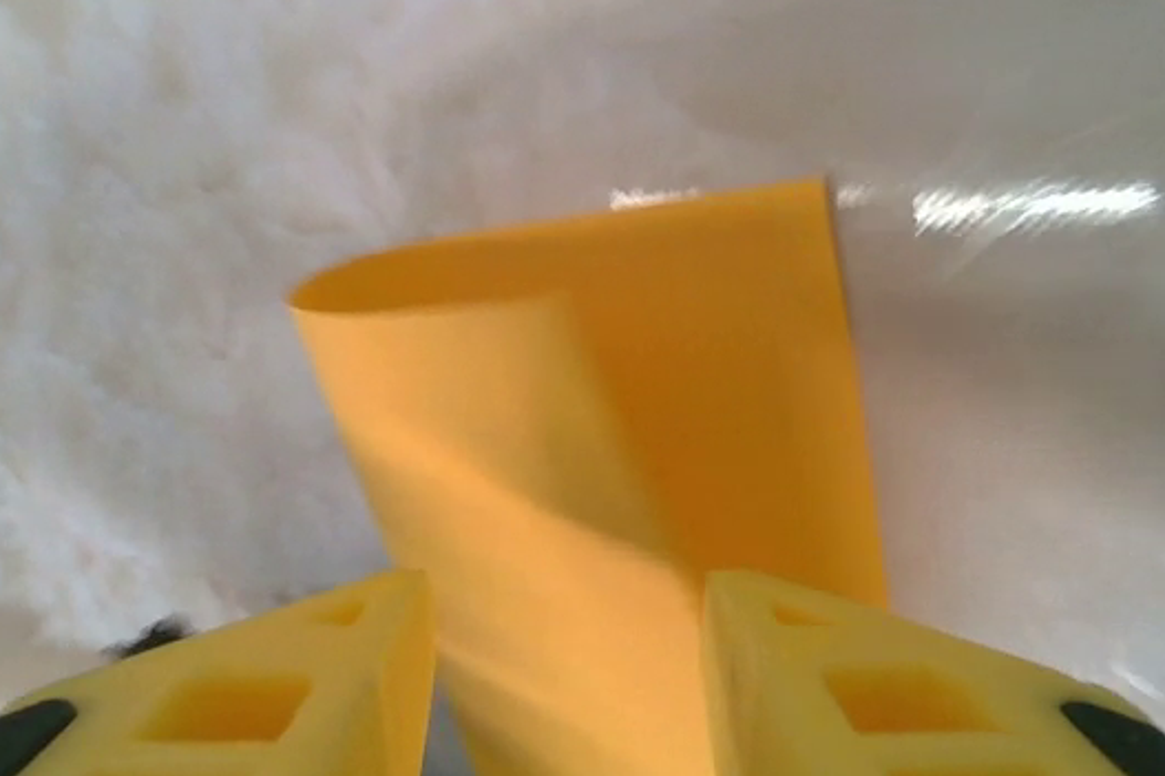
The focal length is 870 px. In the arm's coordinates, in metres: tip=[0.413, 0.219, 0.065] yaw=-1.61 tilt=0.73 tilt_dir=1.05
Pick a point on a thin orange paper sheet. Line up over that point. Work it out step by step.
Thin orange paper sheet: pixel (655, 337)
Where the gripper would land: (754, 490)
Offset right in the image ≈ -0.016 m
Offset up in the image ≈ 0.021 m
Image right, in the arm's axes = (cos(yaw), sin(yaw)) = (cos(-1.61), sin(-1.61)) = (-0.039, -0.999)
Image up, in the arm's axes = (-sin(yaw), cos(yaw)) = (0.999, -0.039)
Move = offset right · image right + offset up · image up = -0.016 · (-0.039, -0.999) + 0.021 · (0.999, -0.039) = (0.022, 0.015) m
Target = tip + move = (0.413, 0.219) + (0.022, 0.015) = (0.435, 0.234) m
Distance to move = √(0.022² + 0.015²) = 0.027 m
Lined up already (within 0.02 m)? 0.027 ≥ 0.02, so no
